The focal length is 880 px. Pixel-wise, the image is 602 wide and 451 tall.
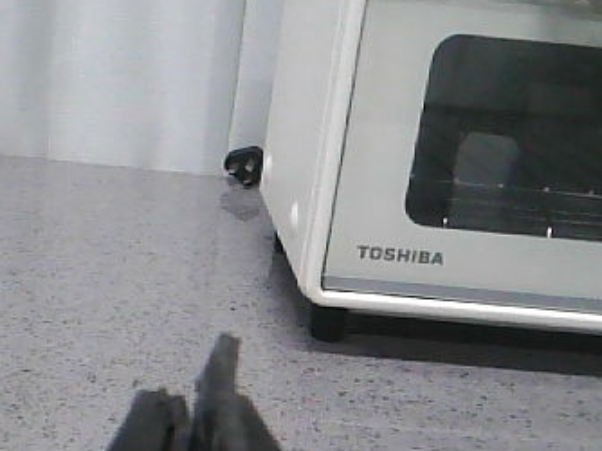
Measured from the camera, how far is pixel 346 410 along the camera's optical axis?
1.237 ft

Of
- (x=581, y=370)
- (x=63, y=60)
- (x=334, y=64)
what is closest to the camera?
(x=334, y=64)

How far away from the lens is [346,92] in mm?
401

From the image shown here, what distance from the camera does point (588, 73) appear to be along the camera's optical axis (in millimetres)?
410

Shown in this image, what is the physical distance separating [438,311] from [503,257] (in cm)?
3.9

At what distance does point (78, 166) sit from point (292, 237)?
1.167 feet

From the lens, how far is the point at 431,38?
0.397m

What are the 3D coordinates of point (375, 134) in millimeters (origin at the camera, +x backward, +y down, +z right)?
(-407, -41, 33)

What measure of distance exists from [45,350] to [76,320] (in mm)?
40

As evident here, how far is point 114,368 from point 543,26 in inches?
9.36

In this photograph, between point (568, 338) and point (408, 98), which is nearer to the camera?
point (408, 98)

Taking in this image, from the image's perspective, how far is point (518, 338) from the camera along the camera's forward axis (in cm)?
47.0

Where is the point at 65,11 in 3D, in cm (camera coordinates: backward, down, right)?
(-72.9, -17.8, -19.6)

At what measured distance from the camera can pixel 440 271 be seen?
426mm

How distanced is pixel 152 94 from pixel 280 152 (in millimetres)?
269

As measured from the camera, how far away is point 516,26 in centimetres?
39.9

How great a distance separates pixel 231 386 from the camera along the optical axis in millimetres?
120

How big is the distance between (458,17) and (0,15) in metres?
0.460

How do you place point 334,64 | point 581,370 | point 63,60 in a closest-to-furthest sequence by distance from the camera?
1. point 334,64
2. point 581,370
3. point 63,60

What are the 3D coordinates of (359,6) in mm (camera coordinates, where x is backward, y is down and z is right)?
(-389, -94, 24)

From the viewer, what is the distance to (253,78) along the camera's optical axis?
770 millimetres

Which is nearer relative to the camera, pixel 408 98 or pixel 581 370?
pixel 408 98

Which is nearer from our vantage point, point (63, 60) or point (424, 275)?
point (424, 275)
